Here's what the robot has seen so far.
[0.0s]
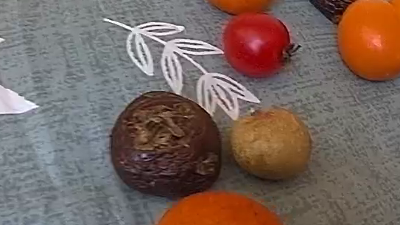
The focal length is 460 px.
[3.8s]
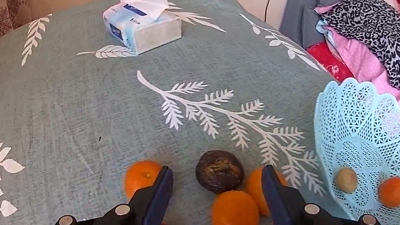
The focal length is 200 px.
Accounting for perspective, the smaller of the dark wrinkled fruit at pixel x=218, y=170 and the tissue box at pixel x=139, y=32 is the dark wrinkled fruit.
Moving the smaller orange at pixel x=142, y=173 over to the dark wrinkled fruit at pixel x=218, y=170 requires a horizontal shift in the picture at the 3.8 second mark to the right.
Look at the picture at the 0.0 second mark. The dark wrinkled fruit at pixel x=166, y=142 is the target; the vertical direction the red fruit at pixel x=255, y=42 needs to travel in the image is down.
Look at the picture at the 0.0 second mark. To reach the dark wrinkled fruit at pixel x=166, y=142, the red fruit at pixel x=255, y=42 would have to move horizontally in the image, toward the left.
